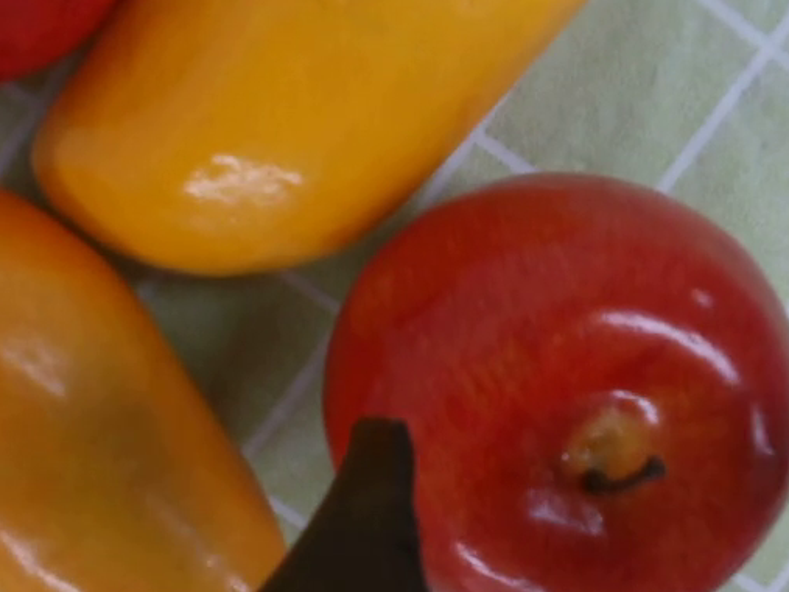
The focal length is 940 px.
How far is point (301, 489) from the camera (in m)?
0.217
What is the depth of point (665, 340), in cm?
14.0
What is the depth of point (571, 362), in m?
0.141
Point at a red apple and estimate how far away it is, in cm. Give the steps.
Location: (564, 398)
Opposite edges: (423, 213), (720, 584)
Span in pixels = sqrt((720 - 423)^2 + (584 - 213)^2) = 475 px
True span: about 7.6 cm
Distance = focal length * true span / span in pixels = 940 * 7.6 / 475 = 15.0 cm
